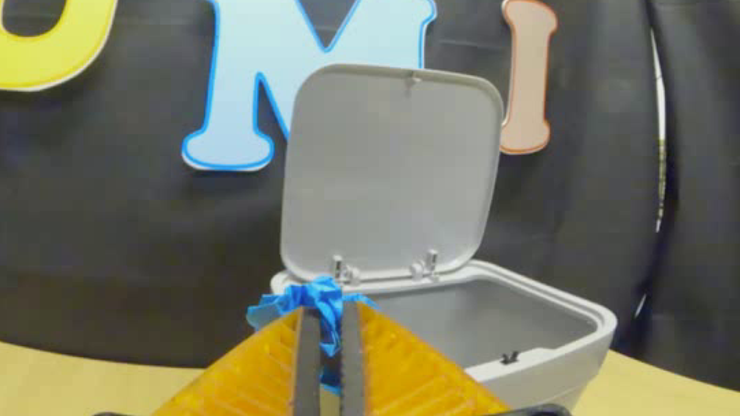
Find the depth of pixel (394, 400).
Somewhere near 95mm.
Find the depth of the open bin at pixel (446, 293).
Somewhere near 417mm.
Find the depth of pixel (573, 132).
Somewhere near 842mm.
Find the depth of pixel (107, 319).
Somewhere near 554mm.
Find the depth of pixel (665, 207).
Somewhere near 926mm.
